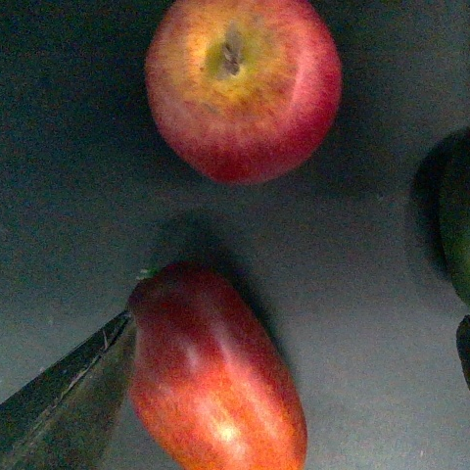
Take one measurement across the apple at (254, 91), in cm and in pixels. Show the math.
Physical span ≈ 7.4 cm
Endpoints: (147, 91), (341, 91)
Span in the image = 341 - 147 = 194 px
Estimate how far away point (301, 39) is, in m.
0.136
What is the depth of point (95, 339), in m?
0.085
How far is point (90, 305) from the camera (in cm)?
20.1
